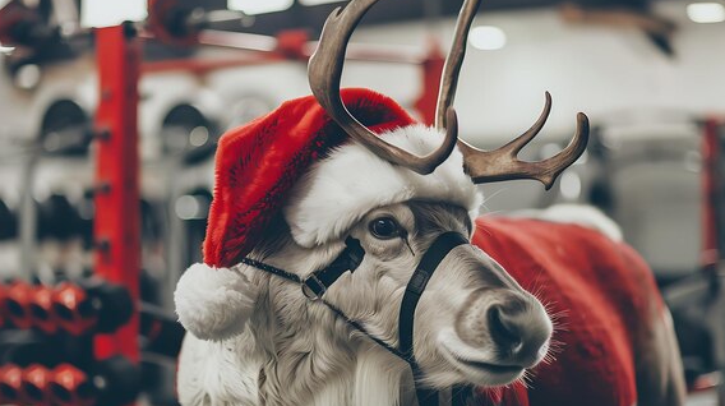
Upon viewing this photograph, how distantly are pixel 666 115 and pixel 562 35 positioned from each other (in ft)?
3.35

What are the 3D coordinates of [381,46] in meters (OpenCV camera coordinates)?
(0.13, -1.13, 6.70)

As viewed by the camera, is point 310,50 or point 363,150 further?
point 310,50

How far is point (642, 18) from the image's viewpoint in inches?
240

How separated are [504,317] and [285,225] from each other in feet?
1.18

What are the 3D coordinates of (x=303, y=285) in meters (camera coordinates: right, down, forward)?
(-0.08, 0.11, 1.28)

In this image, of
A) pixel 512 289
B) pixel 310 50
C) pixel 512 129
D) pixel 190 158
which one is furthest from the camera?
pixel 512 129

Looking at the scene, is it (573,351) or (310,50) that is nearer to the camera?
(573,351)

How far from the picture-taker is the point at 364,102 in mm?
1350

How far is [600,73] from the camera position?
6.37 m

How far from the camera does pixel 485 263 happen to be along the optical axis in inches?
48.0

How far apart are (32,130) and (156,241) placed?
204 centimetres

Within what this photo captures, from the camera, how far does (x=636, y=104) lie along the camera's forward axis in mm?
6277

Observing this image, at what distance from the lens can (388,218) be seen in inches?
49.7

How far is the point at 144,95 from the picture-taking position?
2741 millimetres

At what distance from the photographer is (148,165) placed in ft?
20.3

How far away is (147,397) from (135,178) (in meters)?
2.59

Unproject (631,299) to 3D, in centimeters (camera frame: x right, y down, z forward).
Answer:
(57, 20, 196)

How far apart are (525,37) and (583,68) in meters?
0.48

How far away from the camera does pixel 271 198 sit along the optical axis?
1261 mm

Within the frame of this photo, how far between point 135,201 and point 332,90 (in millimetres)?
1335

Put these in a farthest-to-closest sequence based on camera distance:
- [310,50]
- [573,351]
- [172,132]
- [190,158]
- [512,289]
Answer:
[172,132] → [190,158] → [310,50] → [573,351] → [512,289]

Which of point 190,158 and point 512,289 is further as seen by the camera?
point 190,158
